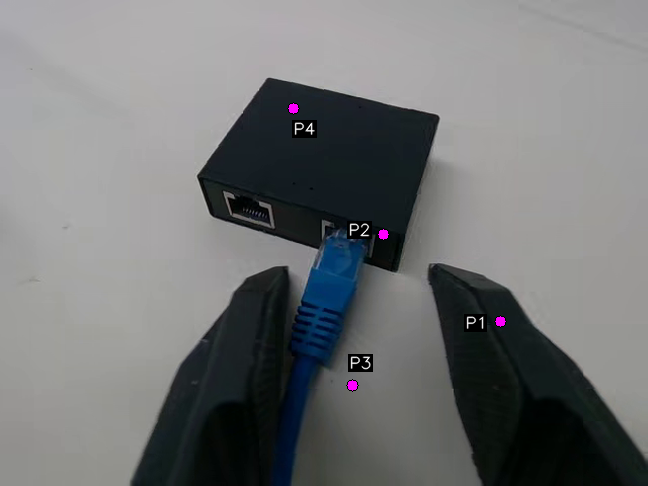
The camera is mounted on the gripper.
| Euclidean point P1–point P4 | 8.3 cm |
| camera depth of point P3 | 8.9 cm |
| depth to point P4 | 11.8 cm |
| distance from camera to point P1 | 6.8 cm |
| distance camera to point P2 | 9.5 cm |
